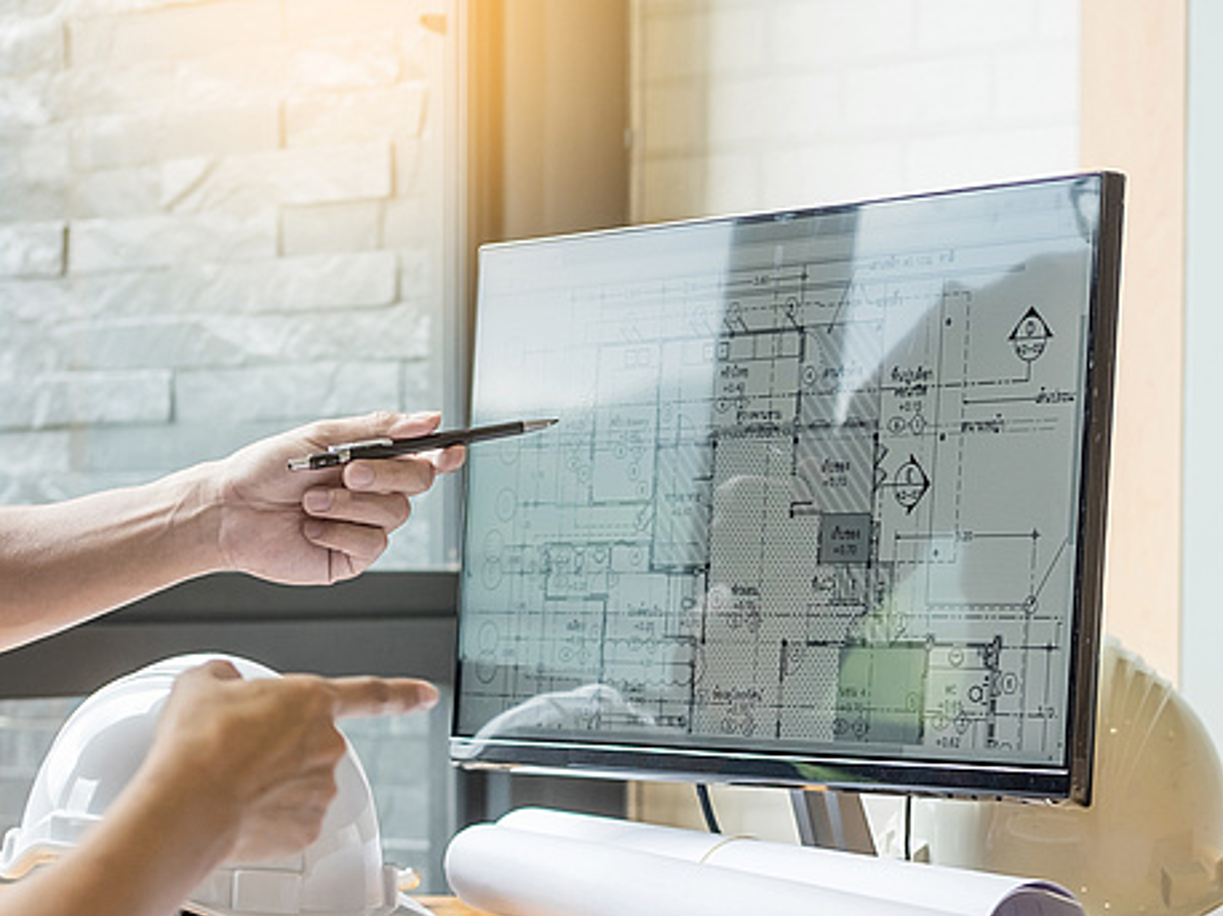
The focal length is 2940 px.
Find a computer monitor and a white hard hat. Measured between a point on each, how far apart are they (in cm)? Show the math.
Computer monitor: at (799, 495), depth ≈ 172.7 cm
White hard hat: at (230, 895), depth ≈ 181.4 cm
Gap across the image ≈ 41.6 cm
Depth gap = 181.4 - 172.7 = 8.7 cm
Straight-line distance = sqrt(gap across the image^2 + depth gap^2) = sqrt(41.6^2 + 8.7^2) = 42.5 cm
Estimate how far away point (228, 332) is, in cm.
242.9
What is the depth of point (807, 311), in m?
1.73
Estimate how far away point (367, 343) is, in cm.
245.9
